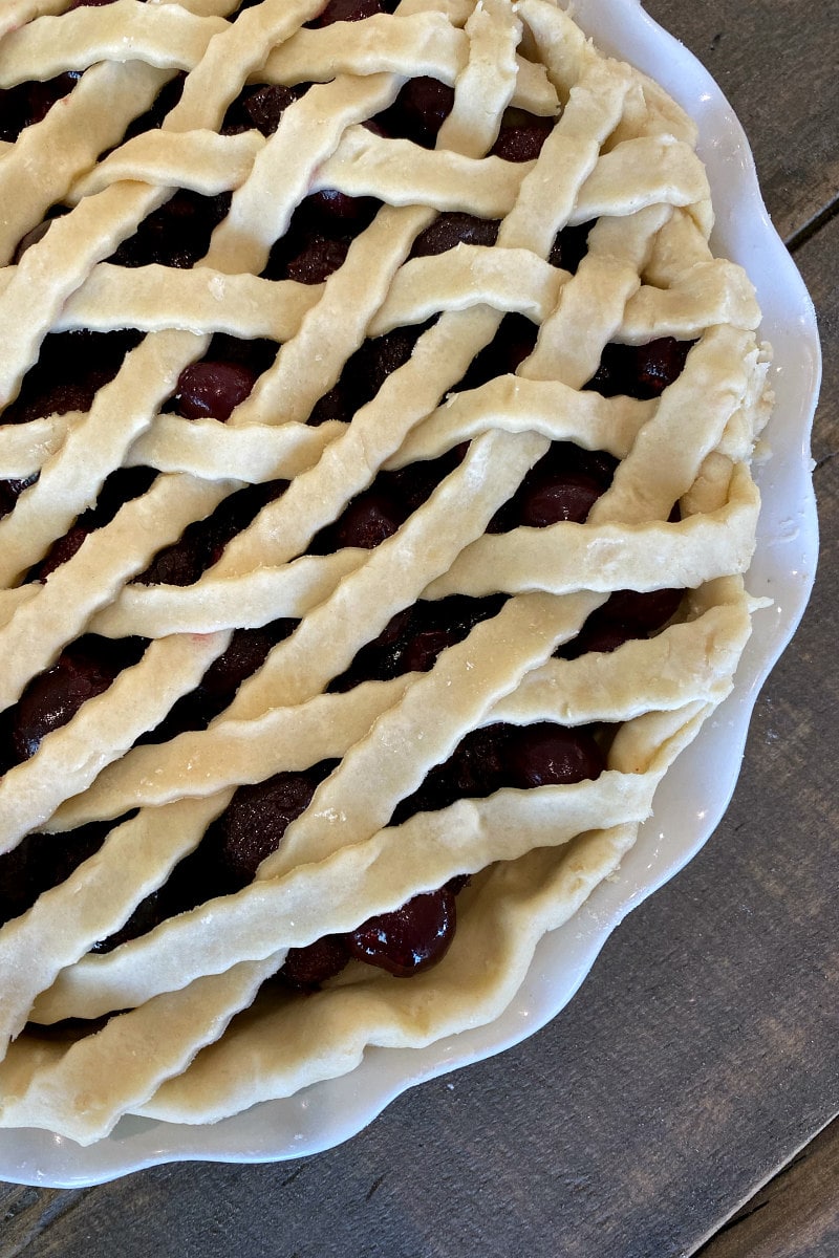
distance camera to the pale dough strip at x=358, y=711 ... 277 mm
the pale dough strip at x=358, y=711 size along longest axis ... 145 mm
